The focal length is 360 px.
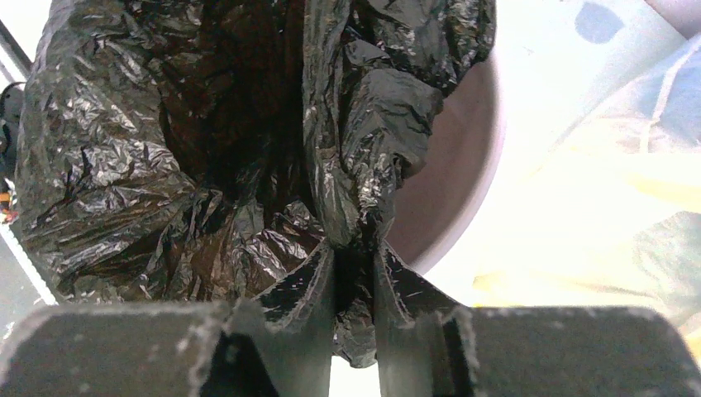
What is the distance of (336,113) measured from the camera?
0.409 ft

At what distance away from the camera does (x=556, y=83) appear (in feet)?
1.519

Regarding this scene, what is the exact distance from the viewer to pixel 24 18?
48.3 centimetres

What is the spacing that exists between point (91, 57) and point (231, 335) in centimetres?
22.8

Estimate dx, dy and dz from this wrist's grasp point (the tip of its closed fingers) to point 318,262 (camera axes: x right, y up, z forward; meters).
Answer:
(-0.009, -0.002, -0.042)

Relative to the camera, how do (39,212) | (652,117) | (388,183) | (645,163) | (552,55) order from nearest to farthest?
(388,183), (39,212), (645,163), (652,117), (552,55)

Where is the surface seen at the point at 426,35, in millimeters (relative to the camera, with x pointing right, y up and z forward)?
(30, 66, 143)

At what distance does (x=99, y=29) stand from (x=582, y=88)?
0.517m

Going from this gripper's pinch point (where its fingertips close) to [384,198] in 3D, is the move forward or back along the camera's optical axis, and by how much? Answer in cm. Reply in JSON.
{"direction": "back", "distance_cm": 3.0}

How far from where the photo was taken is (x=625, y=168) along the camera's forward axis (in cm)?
34.0

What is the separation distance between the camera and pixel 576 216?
15.59 inches

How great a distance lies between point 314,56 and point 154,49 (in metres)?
0.143

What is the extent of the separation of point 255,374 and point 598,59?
0.582 metres

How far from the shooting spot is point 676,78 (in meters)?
0.394

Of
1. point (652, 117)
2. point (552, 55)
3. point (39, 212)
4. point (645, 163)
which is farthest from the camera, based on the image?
point (552, 55)

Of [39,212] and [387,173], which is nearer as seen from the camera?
[387,173]

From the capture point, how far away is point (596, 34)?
0.474 metres

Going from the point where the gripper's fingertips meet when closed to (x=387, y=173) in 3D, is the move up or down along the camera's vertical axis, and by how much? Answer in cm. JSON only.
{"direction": "up", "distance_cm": 2.5}

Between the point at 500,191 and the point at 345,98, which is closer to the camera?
the point at 345,98

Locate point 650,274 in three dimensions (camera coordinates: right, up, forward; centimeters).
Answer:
(35.4, -9.0, 42.1)

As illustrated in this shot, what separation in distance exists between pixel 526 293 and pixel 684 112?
0.857ft

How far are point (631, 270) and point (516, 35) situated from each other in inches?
13.03

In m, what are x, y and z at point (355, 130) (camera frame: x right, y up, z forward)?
(0.001, 0.024, 0.123)

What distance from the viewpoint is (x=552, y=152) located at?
0.447 m

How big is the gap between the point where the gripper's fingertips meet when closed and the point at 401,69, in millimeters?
71

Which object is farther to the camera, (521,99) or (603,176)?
(521,99)

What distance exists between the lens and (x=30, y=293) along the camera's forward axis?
0.421 meters
